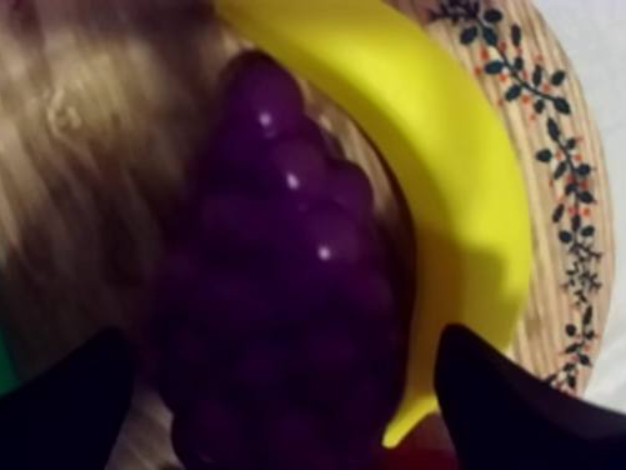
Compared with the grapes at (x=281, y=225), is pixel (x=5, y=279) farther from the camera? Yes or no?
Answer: yes
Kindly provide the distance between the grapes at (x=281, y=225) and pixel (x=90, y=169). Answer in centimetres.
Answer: approx 5.7 cm
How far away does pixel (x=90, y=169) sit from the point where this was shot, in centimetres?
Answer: It's roughly 11.5 cm from the lens.
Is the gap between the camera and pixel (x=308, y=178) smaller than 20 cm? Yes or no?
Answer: yes
